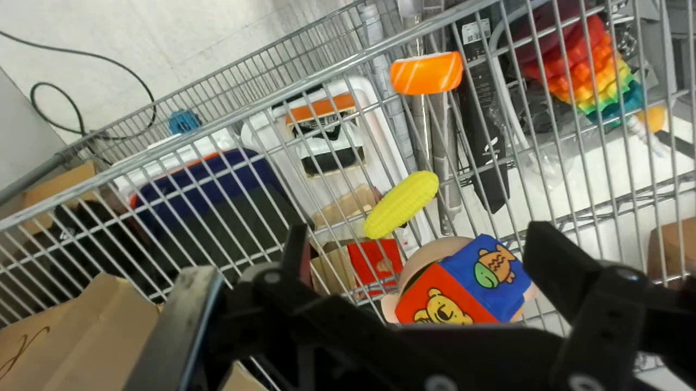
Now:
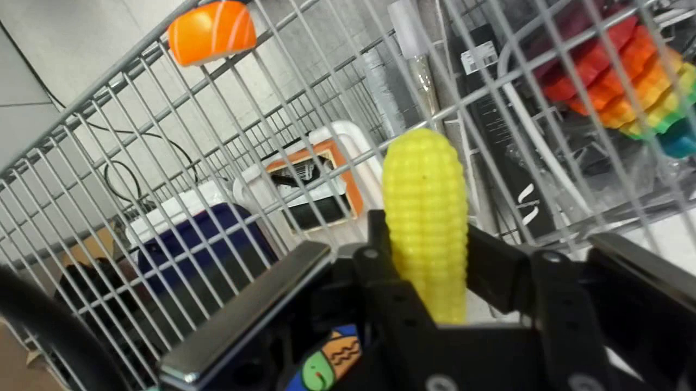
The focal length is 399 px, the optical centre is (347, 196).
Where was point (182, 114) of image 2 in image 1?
[138, 38]
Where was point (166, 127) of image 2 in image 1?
[116, 51]
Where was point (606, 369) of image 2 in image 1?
on the gripper
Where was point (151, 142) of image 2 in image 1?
[95, 65]
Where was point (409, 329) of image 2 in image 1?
on the gripper
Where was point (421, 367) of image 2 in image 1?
on the gripper
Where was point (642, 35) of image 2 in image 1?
[605, 37]
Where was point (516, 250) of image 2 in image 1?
on the gripper
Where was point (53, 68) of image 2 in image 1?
out of view
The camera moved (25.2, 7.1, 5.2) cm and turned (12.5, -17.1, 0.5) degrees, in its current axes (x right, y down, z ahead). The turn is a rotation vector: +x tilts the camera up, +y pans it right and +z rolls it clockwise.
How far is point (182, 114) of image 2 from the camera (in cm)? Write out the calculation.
Same point in image 1: (138, 38)
Lens distortion: small
Without the rotation = (138, 38) rotated by (-12.5, 17.1, -0.5) degrees = (279, 144)
Parallax in x = 279 - 182 = 97 px
Pixels from centre = 279 - 347 = -68 px
Depth = (focal length * move right - pixels from centre * move ahead) / parallax = (399 * 25.2 - (-68) * 5.2) / 97 = (10054.8 - (-353.6)) / 97 = 10408.4 / 97 = 107.3 cm
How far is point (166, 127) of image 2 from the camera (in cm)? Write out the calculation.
Same point in image 1: (116, 51)
Lens distortion: small
Without the rotation = (116, 51) rotated by (-12.5, 17.1, -0.5) degrees = (262, 156)
Parallax in x = 262 - 166 = 96 px
Pixels from centre = 262 - 347 = -85 px
Depth = (focal length * move right - pixels from centre * move ahead) / parallax = (399 * 25.2 - (-85) * 5.2) / 96 = (10054.8 - (-442)) / 96 = 10496.8 / 96 = 109.3 cm
